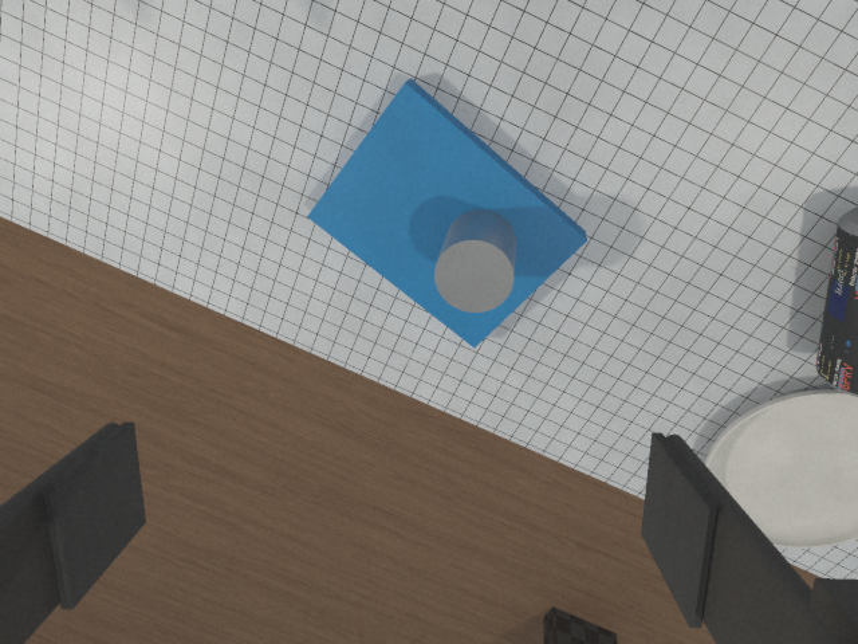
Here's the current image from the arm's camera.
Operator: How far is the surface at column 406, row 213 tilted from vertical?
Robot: Roughly 90 deg.
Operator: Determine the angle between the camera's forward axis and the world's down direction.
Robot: Roughly 30 deg.
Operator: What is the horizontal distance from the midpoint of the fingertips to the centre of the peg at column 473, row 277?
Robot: Roughly 0.084m.
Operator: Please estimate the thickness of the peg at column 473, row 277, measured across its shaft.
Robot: Roughly 0.052m.
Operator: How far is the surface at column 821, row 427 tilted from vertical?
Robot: Roughly 90 deg.
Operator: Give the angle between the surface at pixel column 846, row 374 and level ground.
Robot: Roughly 50 deg.
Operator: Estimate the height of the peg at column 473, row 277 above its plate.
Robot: Roughly 0.062m.
